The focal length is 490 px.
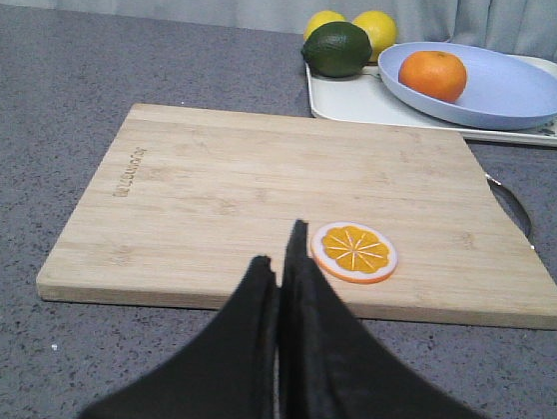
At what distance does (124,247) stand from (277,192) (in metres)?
0.122

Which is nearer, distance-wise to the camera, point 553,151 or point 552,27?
point 553,151

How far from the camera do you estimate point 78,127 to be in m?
0.467

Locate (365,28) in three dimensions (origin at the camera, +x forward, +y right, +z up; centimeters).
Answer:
(63.5, 11.5, 23.9)

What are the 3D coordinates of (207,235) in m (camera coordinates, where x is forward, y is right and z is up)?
(0.337, -0.049, -0.018)

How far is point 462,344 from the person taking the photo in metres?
0.304

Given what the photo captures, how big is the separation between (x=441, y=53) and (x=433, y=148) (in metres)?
0.145

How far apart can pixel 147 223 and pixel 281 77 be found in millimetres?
338

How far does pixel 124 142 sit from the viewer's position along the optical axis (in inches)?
16.57

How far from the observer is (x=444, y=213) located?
38.2 centimetres

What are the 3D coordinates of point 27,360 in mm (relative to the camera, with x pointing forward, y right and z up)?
(270, -133, -80)

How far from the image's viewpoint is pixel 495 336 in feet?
1.019

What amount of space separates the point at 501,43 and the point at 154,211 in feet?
2.189

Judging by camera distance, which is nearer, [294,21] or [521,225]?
[521,225]

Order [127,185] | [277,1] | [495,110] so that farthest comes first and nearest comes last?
1. [277,1]
2. [495,110]
3. [127,185]

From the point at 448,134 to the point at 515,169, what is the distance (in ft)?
0.236

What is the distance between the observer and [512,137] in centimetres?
51.0

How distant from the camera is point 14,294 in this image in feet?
0.999

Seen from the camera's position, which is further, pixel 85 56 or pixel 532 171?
pixel 85 56

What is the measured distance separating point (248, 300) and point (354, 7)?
28.72 inches

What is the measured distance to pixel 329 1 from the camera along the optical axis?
73.3 cm

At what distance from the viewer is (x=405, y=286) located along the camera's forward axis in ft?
1.038

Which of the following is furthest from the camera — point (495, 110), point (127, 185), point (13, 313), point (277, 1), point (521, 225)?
point (277, 1)
